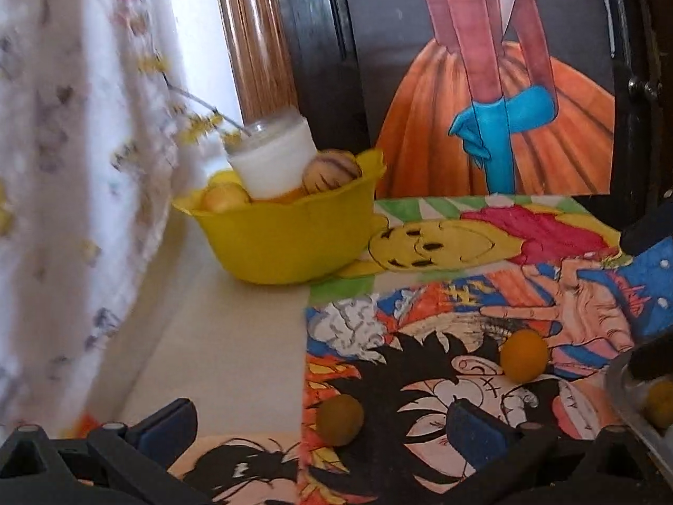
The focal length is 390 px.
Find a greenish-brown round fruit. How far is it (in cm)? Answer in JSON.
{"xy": [340, 420], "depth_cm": 21.0}
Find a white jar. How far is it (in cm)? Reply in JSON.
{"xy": [274, 155], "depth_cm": 32.1}
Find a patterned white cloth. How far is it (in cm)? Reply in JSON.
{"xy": [2, 179], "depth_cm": 12.9}
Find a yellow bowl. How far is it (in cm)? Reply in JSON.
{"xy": [287, 237], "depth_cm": 33.0}
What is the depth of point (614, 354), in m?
0.228
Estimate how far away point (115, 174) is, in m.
0.245
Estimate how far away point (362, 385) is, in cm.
25.7
